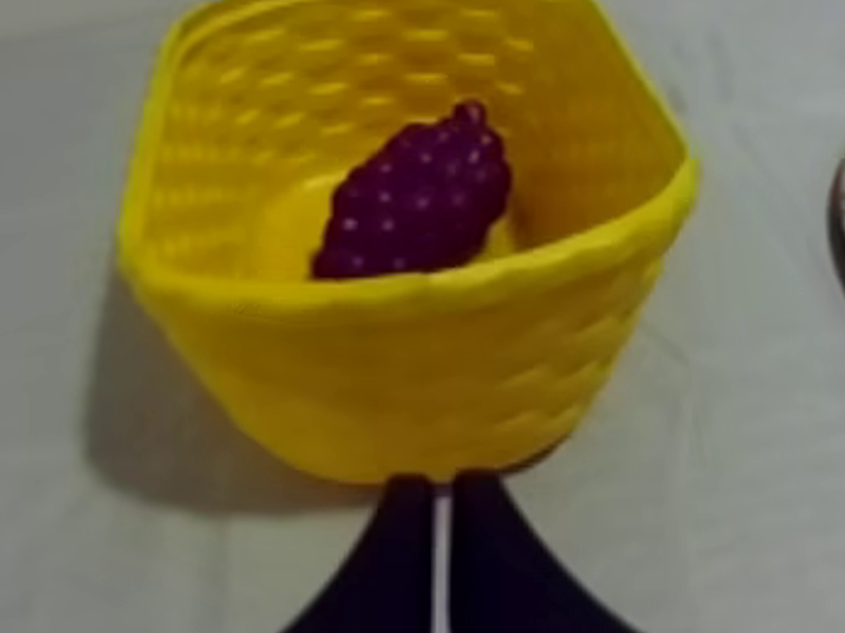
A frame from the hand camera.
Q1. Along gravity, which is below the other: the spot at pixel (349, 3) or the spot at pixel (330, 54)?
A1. spot at pixel (330, 54)

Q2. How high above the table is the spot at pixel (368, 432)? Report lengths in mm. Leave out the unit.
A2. 45

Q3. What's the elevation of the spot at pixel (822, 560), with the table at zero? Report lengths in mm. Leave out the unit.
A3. 0

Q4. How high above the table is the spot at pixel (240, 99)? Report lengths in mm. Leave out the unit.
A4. 64

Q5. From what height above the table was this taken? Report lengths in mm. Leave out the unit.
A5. 292

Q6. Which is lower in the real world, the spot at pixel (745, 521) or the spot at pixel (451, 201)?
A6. spot at pixel (745, 521)

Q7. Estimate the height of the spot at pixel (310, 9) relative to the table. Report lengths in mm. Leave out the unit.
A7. 97

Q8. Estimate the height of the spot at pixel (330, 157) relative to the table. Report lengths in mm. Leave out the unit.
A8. 16

